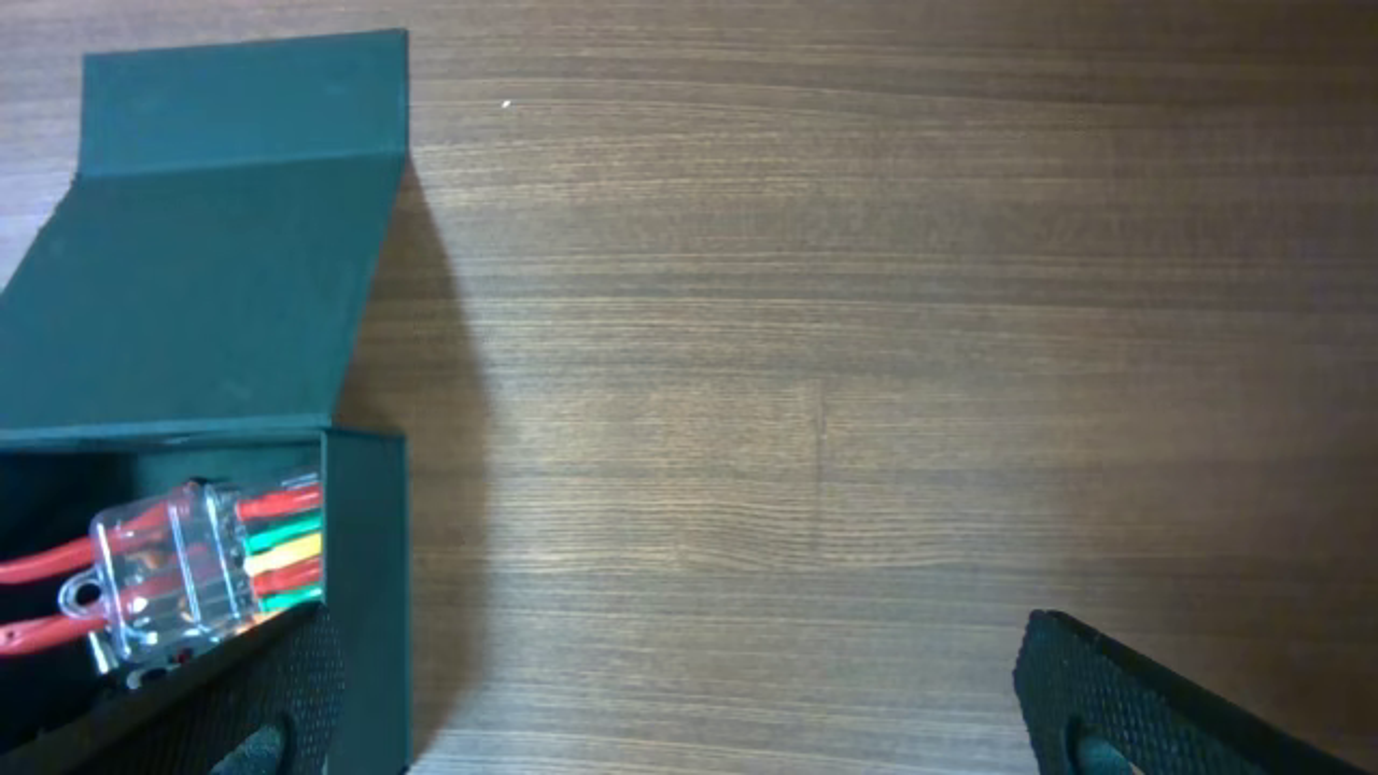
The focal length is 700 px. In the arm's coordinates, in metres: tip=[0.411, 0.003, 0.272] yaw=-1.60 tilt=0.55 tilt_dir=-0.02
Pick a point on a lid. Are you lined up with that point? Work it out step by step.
Lid: pixel (184, 298)
Where the gripper would land: (688, 515)
Error right in the image ≈ -0.259 m
Error up in the image ≈ 0.109 m
Image right, in the arm's axes = (cos(yaw), sin(yaw)) = (cos(-1.60), sin(-1.60)) = (-0.029, -1.000)
Image up, in the arm's axes = (-sin(yaw), cos(yaw)) = (1.000, -0.029)
Move = error right × image right + error up × image up = -0.259 × (-0.029, -1.000) + 0.109 × (1.000, -0.029) = (0.117, 0.256) m
Target = tip + move = (0.411, 0.003) + (0.117, 0.256) = (0.528, 0.259) m
Distance to move = √(0.117² + 0.256²) = 0.281 m
Lined up (within 0.02 m)? 0.281 ≥ 0.02, so no
